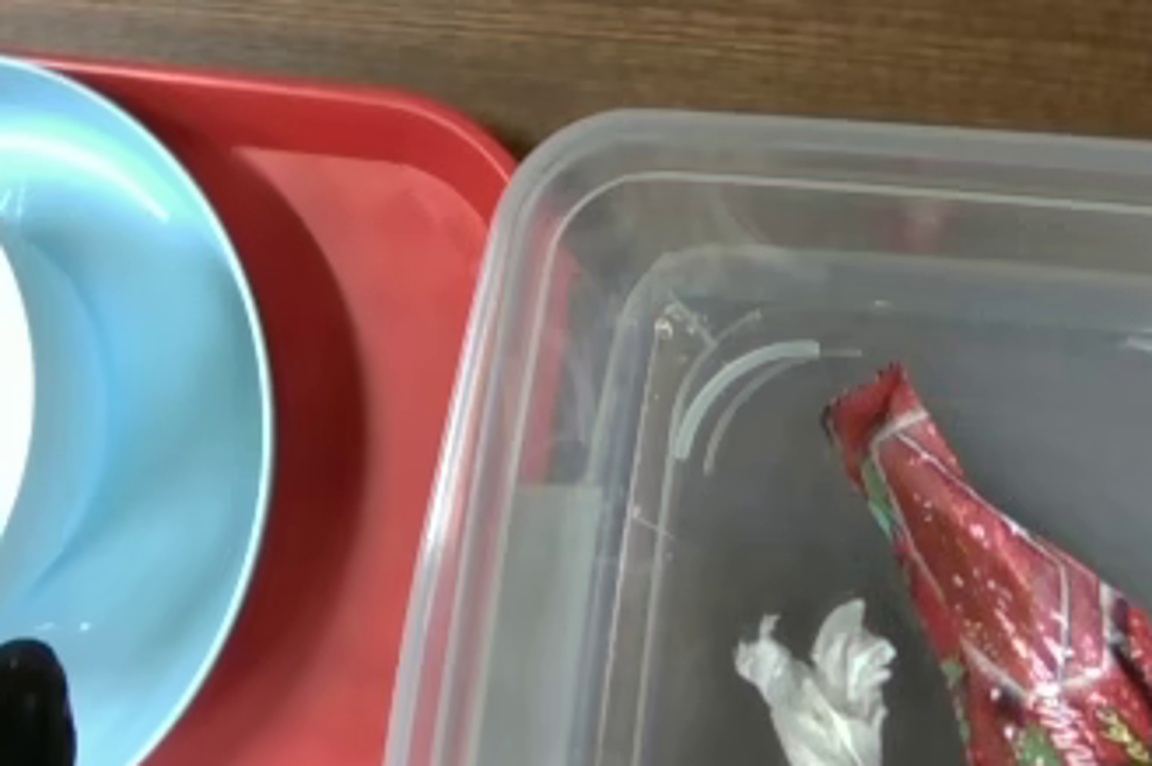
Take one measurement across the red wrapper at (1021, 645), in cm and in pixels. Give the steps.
Real size ≈ 3.7 cm
Opposite edges: (945, 675), (1128, 605)
Size in pixels = √((1128 − 945)² + (675 − 605)²) = 196 px
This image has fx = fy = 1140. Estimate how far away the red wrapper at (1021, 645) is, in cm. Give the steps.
Distance = focal length × real size / size in pixels = 1140 × 3.7 / 196 = 21.5 cm
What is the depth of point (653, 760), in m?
0.237
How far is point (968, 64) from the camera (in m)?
0.255
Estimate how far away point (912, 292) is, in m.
0.240
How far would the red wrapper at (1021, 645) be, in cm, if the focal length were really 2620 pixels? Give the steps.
Distance = focal length × real size / size in pixels = 2620 × 3.7 / 196 = 49.5 cm
